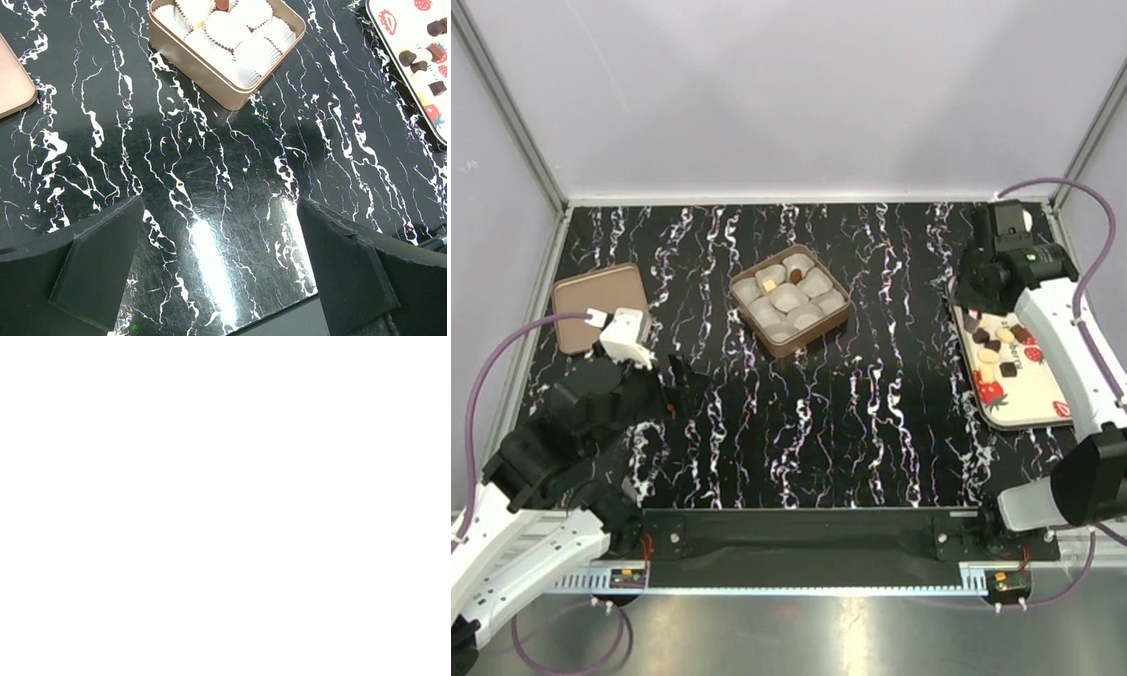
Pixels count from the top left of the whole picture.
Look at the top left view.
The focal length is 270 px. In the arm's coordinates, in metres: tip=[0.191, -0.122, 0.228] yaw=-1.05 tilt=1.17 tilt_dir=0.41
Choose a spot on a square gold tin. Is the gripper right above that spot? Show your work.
Square gold tin: at (203, 73)
Spot straight below the gripper: (179, 233)
Error right in the picture ≈ 0.017 m
Error up in the picture ≈ 0.216 m
Picture right, in the arm's axes = (cos(yaw), sin(yaw)) = (cos(-1.05), sin(-1.05)) = (0.498, -0.867)
Picture up, in the arm's axes = (-sin(yaw), cos(yaw)) = (0.867, 0.498)
Move = error right × picture right + error up × picture up = 0.017 × (0.498, -0.867) + 0.216 × (0.867, 0.498) = (0.196, 0.093) m
Goal = tip + move = (0.191, -0.122) + (0.196, 0.093) = (0.387, -0.029) m
Distance to move = √(0.196² + 0.093²) = 0.217 m
Lined up (within 0.02 m)? 0.217 ≥ 0.02, so no
